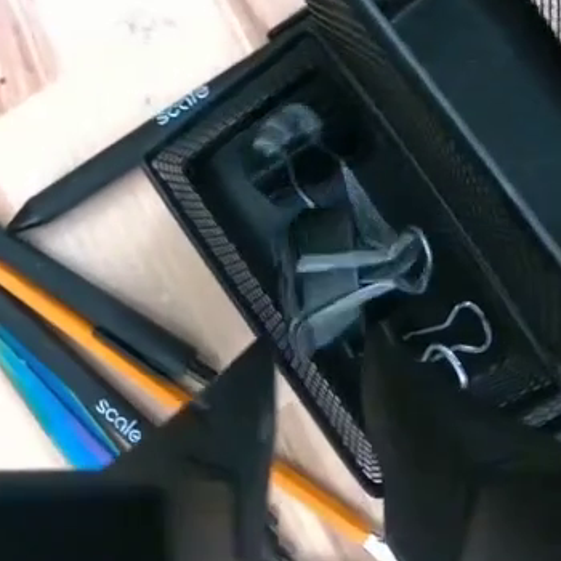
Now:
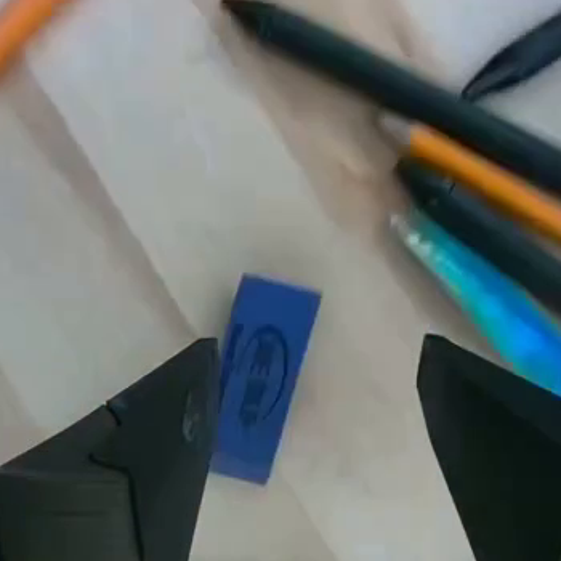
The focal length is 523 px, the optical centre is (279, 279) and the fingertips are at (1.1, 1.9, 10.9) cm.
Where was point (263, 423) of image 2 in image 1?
out of view
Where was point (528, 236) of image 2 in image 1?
[49, 332]
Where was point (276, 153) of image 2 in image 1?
out of view
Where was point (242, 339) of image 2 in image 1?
out of view
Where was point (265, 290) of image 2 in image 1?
out of view
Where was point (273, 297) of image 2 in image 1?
out of view
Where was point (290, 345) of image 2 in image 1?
out of view
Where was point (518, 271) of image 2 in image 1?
[40, 356]
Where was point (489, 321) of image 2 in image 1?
[29, 389]
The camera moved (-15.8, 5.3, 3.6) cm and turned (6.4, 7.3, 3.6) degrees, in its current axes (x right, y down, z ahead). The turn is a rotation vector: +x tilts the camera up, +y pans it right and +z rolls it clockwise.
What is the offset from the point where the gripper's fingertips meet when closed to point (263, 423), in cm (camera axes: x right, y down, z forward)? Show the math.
Match in image 1: out of view, so can't triangulate
Depth ≈ 12.0 cm
Right of the camera = (x - centre x) · depth / focal length = (263 - 279) · 12.0 / 523 = -0.4 cm
Down from the camera = (y - centre y) · depth / focal length = (423 - 279) · 12.0 / 523 = 3.3 cm
Offset = (right, down, depth) - fingertips = (-0.4, 3.3, 12.0) - (1.1, 1.9, 10.9) = (-1.5, 1.4, 1.1) cm
If I closed now, would that point be between the fingertips? maybe
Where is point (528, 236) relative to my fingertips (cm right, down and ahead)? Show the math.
Match in image 1: (49, 332)
Lens distortion: small
Without the rotation = (49, 332) rotated by (-6.4, -7.3, -3.6) degrees = (-35, 416)
Parallax in x = -35 - 528 = -563 px
Pixels from centre = -35 - 279 = -314 px
Depth = (focal length · move right - pixels from centre · move ahead) / parallax = (523 · (-15.8) - (-314) · 3.6) / (-563) = (-8263.4 - (-1130.4)) / (-563) = -7133 / (-563) = 12.7 cm
Right of the camera = (x - centre x) · depth / focal length = (528 - 279) · 12.7 / 523 = 6.0 cm
Down from the camera = (y - centre y) · depth / focal length = (236 - 279) · 12.7 / 523 = -1.0 cm
Offset = (right, down, depth) - fingertips = (6.0, -1.0, 12.7) - (1.1, 1.9, 10.9) = (4.9, -2.9, 1.8) cm
If I closed now, would that point be between the fingertips? no
